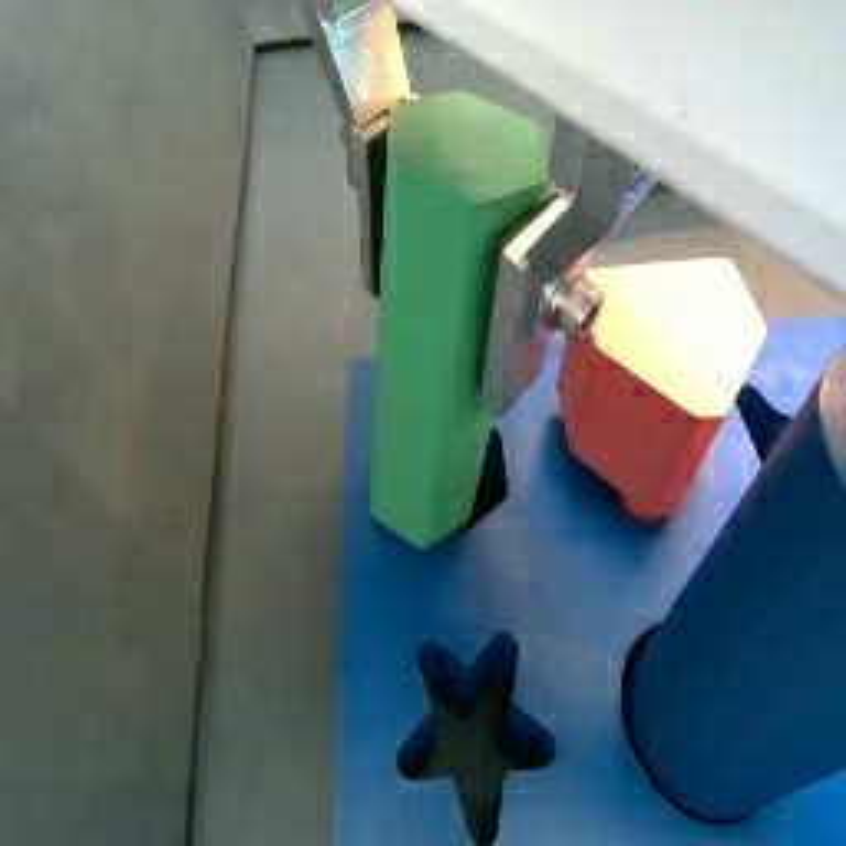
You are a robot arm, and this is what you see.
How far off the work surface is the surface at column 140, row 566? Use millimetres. 30 millimetres.
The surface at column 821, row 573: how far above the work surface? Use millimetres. 143 millimetres.
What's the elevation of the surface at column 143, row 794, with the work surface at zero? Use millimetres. 20 millimetres.
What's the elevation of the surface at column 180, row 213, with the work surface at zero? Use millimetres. 35 millimetres.
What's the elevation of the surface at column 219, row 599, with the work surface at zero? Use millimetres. 0 millimetres.
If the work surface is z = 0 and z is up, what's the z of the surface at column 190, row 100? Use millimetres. 42 millimetres.
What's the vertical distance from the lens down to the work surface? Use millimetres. 218 millimetres.
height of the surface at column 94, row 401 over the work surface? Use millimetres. 51 millimetres.
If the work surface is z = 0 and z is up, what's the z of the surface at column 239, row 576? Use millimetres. 0 millimetres.
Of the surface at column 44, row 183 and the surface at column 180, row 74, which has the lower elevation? The surface at column 180, row 74.
